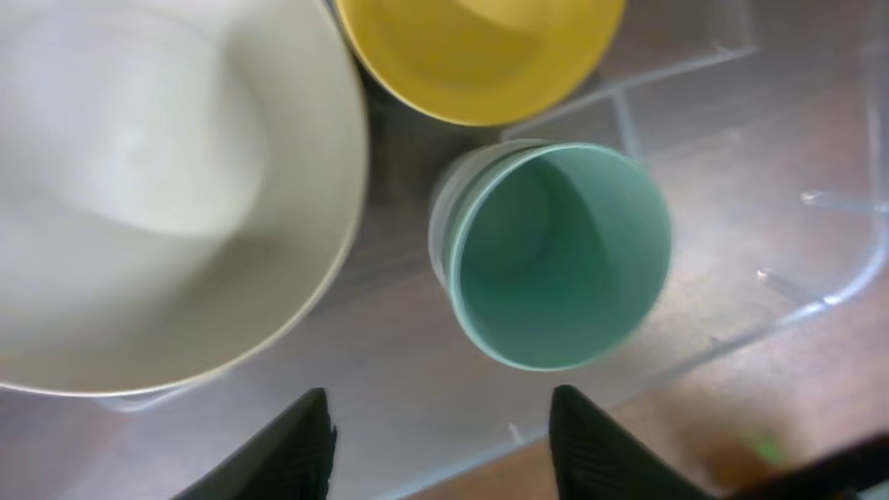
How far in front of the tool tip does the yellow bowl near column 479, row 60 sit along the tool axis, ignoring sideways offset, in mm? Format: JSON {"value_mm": 169}
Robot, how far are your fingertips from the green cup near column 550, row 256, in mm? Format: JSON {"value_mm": 142}
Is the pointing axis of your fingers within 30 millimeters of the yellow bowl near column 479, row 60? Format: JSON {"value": false}
